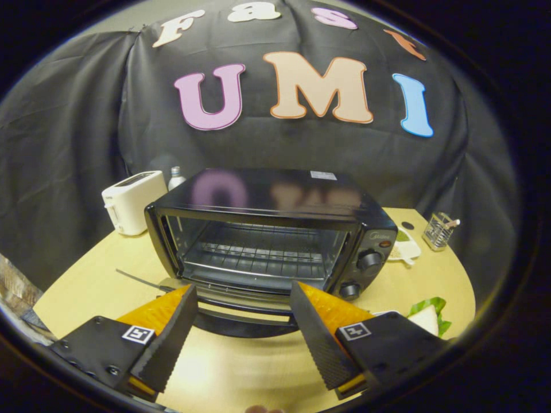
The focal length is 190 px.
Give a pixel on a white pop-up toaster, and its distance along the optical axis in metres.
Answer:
[134, 201], 0.409 metres

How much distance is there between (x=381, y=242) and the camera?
0.20 metres

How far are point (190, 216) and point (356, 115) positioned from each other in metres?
0.64

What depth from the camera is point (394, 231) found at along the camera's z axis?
194 millimetres

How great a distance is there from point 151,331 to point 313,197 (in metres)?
0.25

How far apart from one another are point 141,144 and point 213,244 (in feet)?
2.30

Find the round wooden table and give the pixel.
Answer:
[231,367]

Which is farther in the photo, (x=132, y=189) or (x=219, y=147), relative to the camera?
(x=219, y=147)

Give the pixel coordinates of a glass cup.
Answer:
[441,229]

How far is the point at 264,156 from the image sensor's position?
692mm

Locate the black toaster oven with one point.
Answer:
[271, 229]

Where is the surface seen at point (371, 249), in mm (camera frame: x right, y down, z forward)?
(123, 60, 210)

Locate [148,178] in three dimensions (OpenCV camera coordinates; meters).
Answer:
(-0.380, -0.105, 0.471)

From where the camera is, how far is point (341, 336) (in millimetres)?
63

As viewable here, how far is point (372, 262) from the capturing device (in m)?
0.21

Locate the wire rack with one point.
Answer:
(257, 255)

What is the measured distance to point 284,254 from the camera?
1.185 feet

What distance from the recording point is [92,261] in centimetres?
31.3

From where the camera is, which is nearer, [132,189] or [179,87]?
[132,189]

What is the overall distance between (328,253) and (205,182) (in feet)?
0.83

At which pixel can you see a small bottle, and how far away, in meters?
(175,178), 0.460 meters

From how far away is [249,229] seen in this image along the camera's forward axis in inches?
17.19

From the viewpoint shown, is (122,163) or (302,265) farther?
(122,163)
